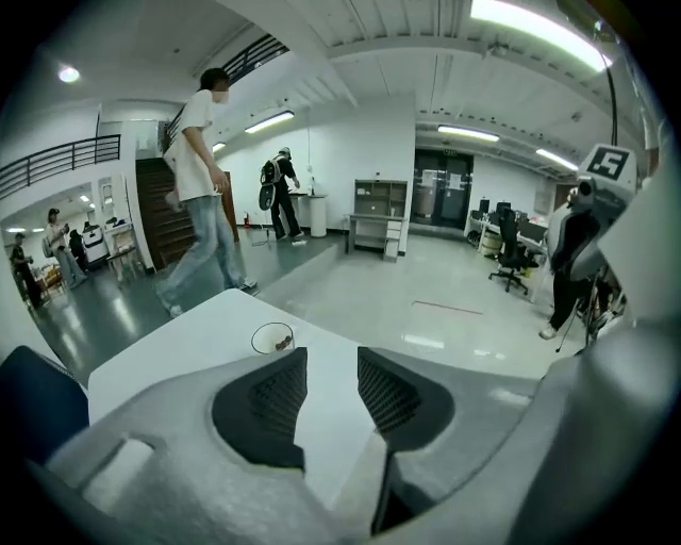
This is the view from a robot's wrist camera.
1. The spot at column 271, row 339 — depth in centimetres? Answer in a sentence.
I'd estimate 28cm.
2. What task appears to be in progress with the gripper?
The specific task is not clear, but the open gripper is positioned over a white table and may be about to handle the small round item on it.
3. What depth does the camera see the spot at pixel column 310, row 248 at in centimetres? Tell me briefly.
238cm.
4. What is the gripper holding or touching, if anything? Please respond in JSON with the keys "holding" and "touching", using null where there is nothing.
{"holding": null, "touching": null}
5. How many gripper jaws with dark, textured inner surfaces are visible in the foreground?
Two gripper jaws with dark, textured inner surfaces are visible.
6. Looking at this photo, what's the depth of the spot at pixel column 401, row 231 in centimetres? Answer in a sentence.
I'd estimate 278cm.
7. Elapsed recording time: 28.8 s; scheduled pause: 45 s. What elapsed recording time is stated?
The stated elapsed recording time is 28.8 s.
